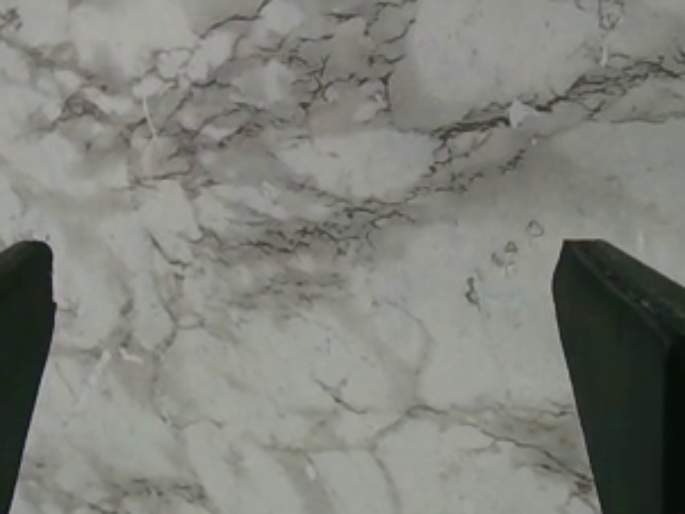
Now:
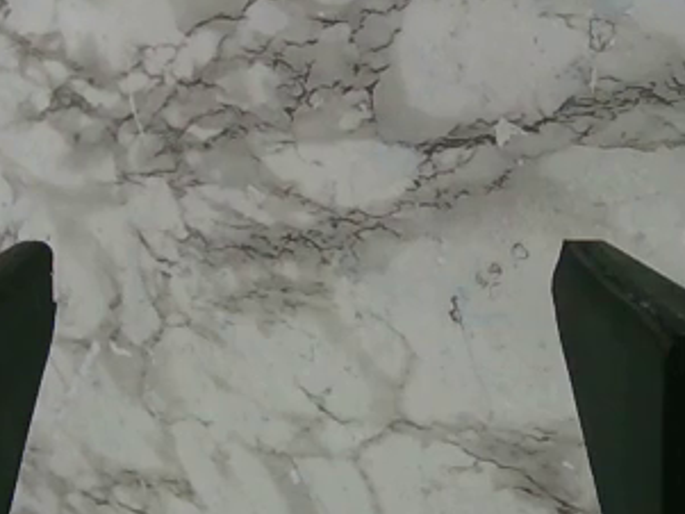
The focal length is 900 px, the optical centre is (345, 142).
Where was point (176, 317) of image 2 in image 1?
[189, 318]
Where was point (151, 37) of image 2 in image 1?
[165, 41]
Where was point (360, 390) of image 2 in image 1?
[377, 378]
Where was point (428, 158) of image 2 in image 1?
[444, 143]
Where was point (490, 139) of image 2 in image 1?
[504, 121]
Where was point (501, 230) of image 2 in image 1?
[516, 210]
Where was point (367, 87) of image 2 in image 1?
[382, 78]
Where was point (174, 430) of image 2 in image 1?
[186, 435]
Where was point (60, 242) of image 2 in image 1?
[68, 249]
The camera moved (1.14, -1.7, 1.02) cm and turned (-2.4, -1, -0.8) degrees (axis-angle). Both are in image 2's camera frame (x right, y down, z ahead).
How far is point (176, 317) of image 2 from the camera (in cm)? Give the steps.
Match in image 1: (189, 318)
Lens distortion: small
Without the rotation = (189, 318) rotated by (2.4, 1, 0.8) degrees = (204, 277)
Shift in y = 277 - 317 = -40 px
Pixels from centre = 277 - 142 = 135 px
Depth = (focal length * move down - pixels from centre * move ahead) / shift = (900 * (-1.7) - 135 * 1.02) / (-40) = (-1530 - 137.7) / (-40) = -1667.7 / (-40) = 41.7 cm
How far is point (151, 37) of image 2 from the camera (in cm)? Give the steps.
Match in image 1: (165, 41)
Lens distortion: small
Without the rotation = (165, 41) rotated by (2.4, 1, 0.8) degrees = (182, 1)
Shift in y = 1 - 37 = -36 px
Pixels from centre = 1 - 142 = -141 px
Depth = (focal length * move down - pixels from centre * move ahead) / shift = (900 * (-1.7) - (-141) * 1.02) / (-36) = (-1530 - (-143.82)) / (-36) = -1386.18 / (-36) = 38.5 cm
